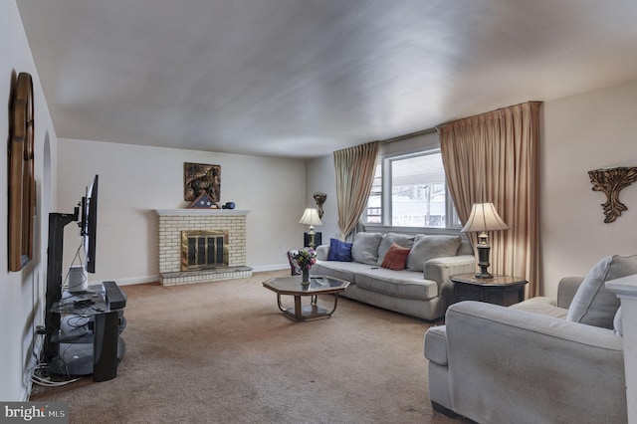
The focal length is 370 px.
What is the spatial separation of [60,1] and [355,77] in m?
2.07

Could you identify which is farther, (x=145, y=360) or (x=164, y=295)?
(x=164, y=295)

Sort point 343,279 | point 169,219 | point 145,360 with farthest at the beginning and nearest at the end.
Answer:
point 169,219 > point 343,279 > point 145,360

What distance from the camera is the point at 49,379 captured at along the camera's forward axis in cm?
261

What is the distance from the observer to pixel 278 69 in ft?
9.81

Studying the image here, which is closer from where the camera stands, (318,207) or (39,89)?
(39,89)

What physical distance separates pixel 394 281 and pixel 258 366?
195 centimetres

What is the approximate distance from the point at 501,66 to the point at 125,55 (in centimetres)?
288

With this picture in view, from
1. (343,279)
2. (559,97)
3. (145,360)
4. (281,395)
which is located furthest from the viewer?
(343,279)

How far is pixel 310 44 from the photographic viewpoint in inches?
100

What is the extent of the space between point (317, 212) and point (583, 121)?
4138 millimetres

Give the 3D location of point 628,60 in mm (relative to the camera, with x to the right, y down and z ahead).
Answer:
(2377, -1164, 2840)

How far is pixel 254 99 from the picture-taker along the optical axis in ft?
12.3

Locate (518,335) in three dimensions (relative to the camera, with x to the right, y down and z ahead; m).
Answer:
(0.93, 0.58, 1.72)

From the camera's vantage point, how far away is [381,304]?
4.40 meters

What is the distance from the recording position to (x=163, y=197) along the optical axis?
648cm

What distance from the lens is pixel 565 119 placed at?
12.4 feet

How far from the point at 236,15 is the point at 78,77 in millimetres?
1863

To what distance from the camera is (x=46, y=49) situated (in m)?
2.63

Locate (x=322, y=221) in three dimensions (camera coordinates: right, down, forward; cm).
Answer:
(9, 19, 732)

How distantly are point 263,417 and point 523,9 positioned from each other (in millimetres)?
2752

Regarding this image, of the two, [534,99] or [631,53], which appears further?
[534,99]

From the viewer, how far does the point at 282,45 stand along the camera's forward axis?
2561mm
